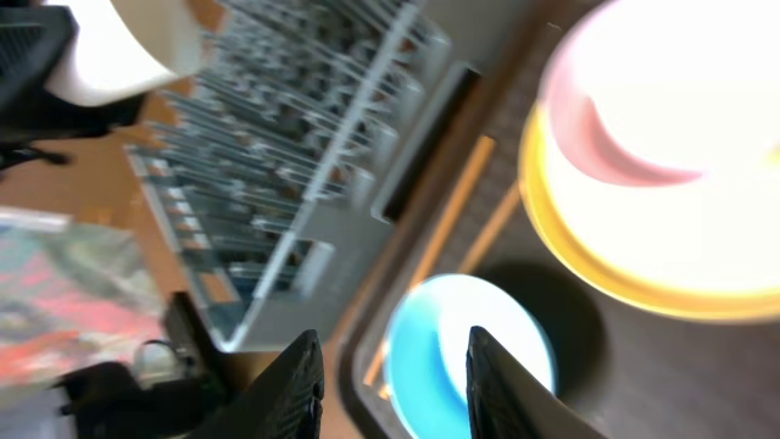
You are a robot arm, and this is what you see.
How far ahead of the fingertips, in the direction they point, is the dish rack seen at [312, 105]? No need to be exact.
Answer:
41 cm along the approach axis.
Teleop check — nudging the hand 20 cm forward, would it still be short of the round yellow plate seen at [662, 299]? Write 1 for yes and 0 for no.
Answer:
0
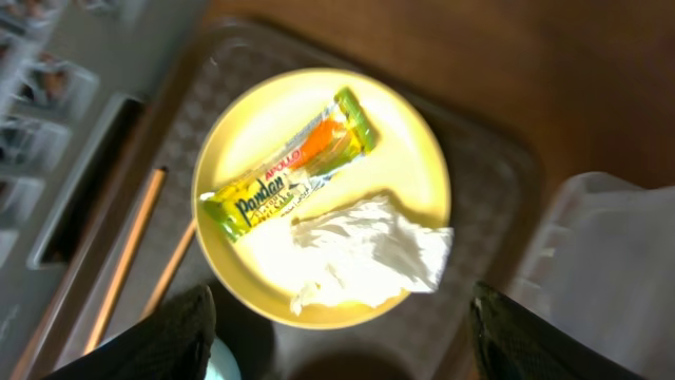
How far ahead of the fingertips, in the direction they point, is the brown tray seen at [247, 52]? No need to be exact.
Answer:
22 cm along the approach axis.
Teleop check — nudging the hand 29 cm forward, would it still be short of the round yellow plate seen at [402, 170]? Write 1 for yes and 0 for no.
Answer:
0
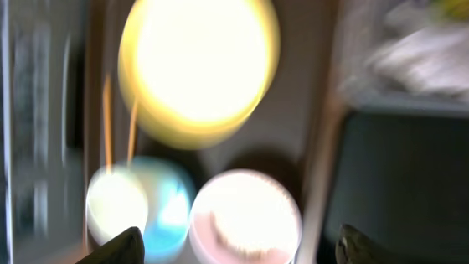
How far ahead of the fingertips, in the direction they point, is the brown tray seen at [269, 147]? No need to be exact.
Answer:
22 cm along the approach axis.
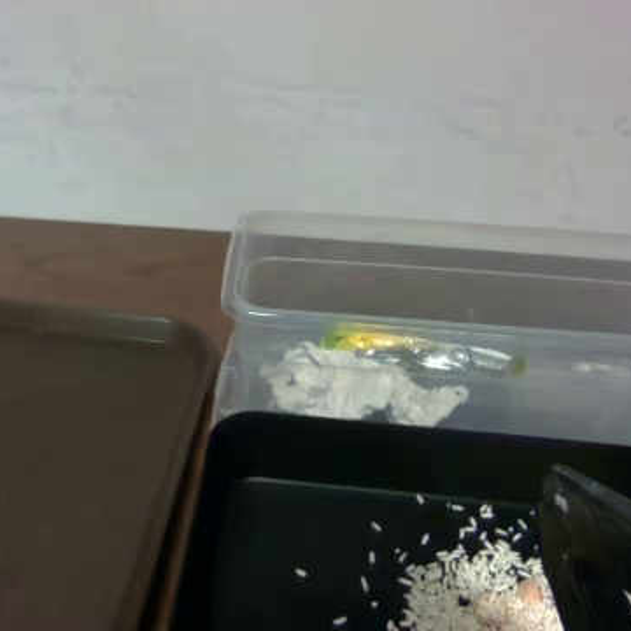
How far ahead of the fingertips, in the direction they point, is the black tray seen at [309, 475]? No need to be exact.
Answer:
18 cm along the approach axis.
